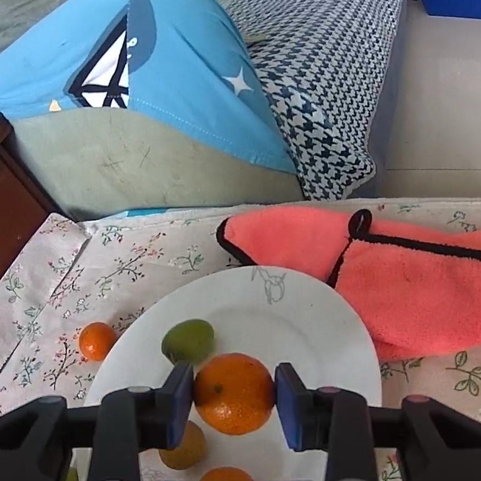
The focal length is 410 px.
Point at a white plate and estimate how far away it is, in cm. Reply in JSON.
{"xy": [269, 314], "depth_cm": 26.0}
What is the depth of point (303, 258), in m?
0.271
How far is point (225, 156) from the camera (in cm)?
34.5
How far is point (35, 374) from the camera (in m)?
0.343
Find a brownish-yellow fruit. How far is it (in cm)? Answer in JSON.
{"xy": [187, 457], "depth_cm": 21.6}
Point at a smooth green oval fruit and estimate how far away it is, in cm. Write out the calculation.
Location: (187, 341)
Edge pixels: (161, 341), (213, 341)
Size in pixels = 213 - 161 = 52 px
True size ≈ 3.4 cm
Depth = focal length * true size / size in pixels = 410 * 3.4 / 52 = 26.8 cm
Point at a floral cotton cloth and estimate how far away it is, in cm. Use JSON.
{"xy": [107, 269], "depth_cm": 40.4}
